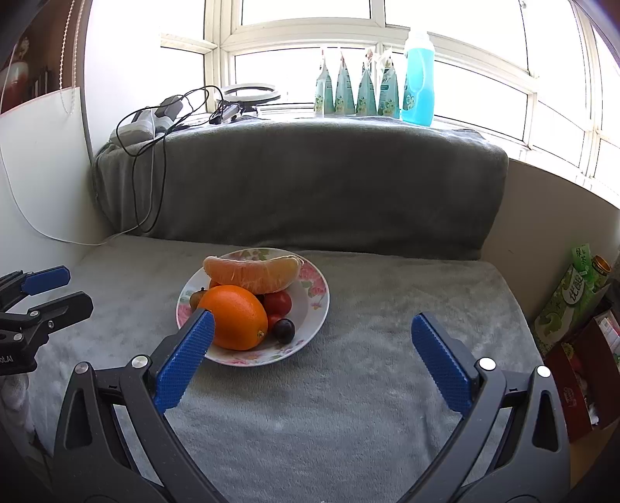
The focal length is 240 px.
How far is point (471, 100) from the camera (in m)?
0.809
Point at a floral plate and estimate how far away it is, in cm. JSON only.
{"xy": [316, 286], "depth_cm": 27.8}
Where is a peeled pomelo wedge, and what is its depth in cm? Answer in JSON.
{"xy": [252, 274], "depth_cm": 24.9}
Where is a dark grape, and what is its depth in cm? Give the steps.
Pixel: (284, 330)
Edges: (275, 323), (293, 338)
Size in the image = sqrt((293 - 275)**2 + (338 - 323)**2) = 23 px
True size ~ 2.2 cm
Depth = focal length * true size / size in the image = 240 * 2.2 / 23 = 23.0 cm
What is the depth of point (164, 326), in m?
0.248
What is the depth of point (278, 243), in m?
0.407
